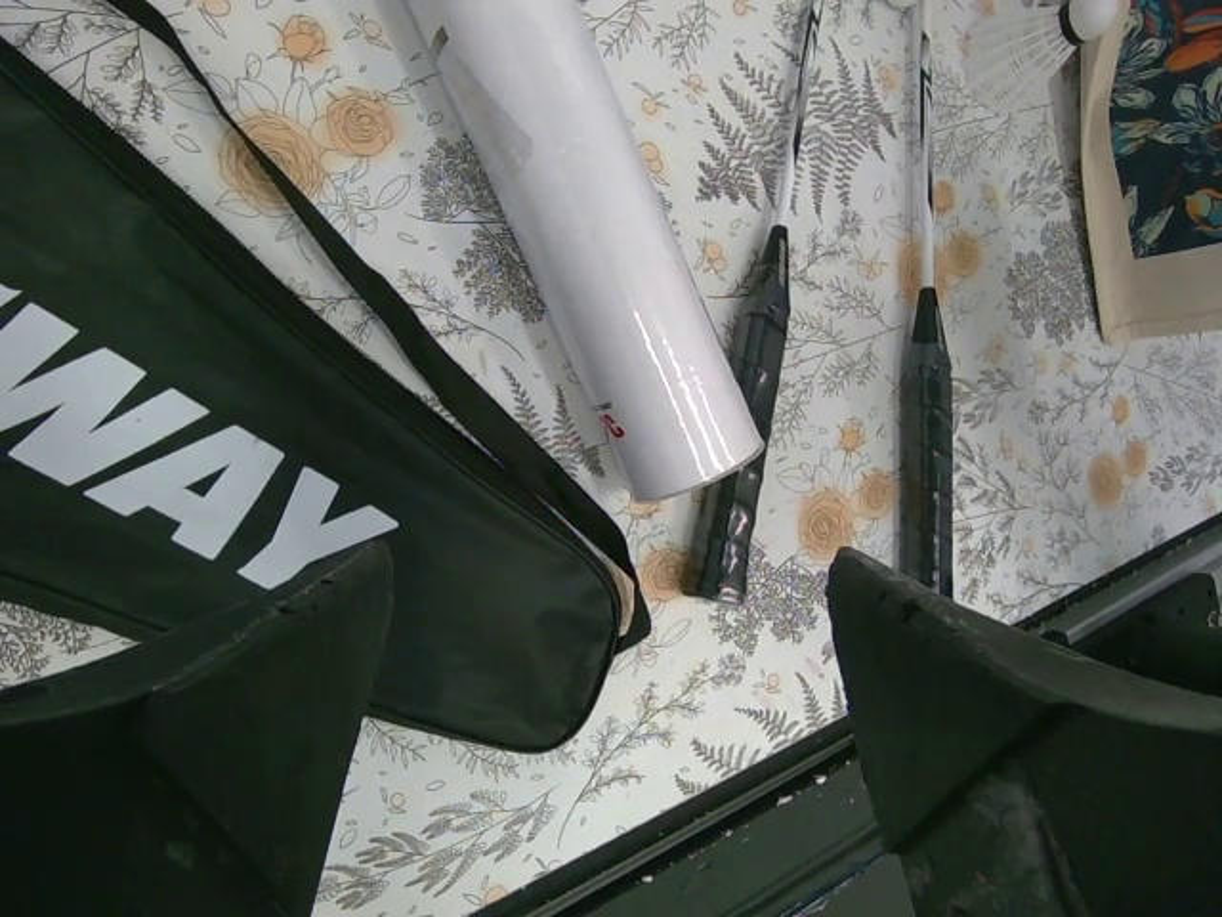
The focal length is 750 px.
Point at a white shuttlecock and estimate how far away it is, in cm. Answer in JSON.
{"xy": [1016, 48], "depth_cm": 50.5}
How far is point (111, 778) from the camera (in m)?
0.067
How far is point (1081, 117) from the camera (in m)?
0.511
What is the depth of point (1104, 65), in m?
0.499
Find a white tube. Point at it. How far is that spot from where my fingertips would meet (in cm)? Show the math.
Where the fingertips would meet: at (604, 562), depth ~ 14.9 cm
White tube: at (520, 65), depth ~ 28.9 cm
Forward = object depth - fingertip depth = 28.9 - 14.9 = 14.0 cm
Right of the fingertips ~ -3.5 cm
Down from the fingertips ~ -17.6 cm
Straight-line distance = sqrt(forward**2 + right**2 + down**2) = sqrt(14.0**2 + (-3.5)**2 + (-17.6)**2) = 22.8 cm
